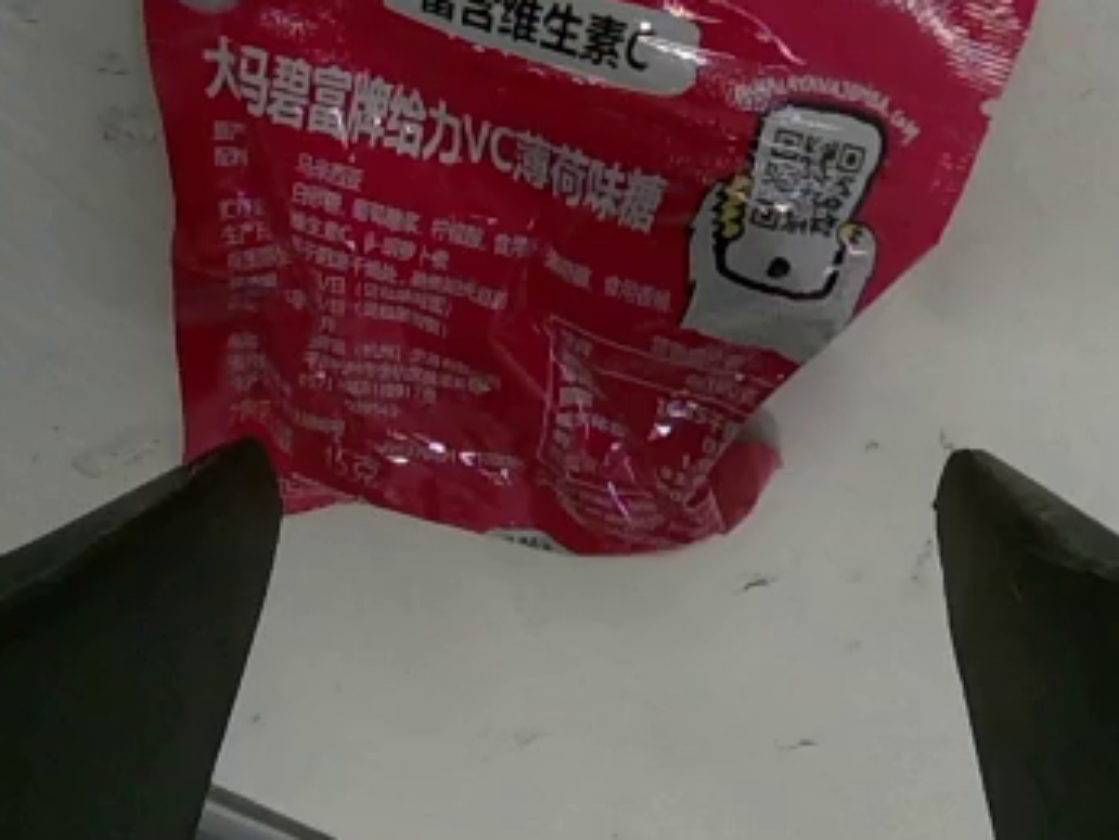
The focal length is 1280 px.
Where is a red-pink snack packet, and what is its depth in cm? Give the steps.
Location: (567, 112)
Edge pixels: (159, 87), (900, 273)
Size in pixels = √((900 − 159)² + (273 − 87)²) = 764 px
True size ≈ 8.1 cm
Depth = focal length × true size ÷ size in pixels = 1280 × 8.1 ÷ 764 = 13.6 cm
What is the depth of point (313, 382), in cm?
15.1
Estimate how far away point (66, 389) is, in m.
0.161
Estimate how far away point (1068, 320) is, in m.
0.167
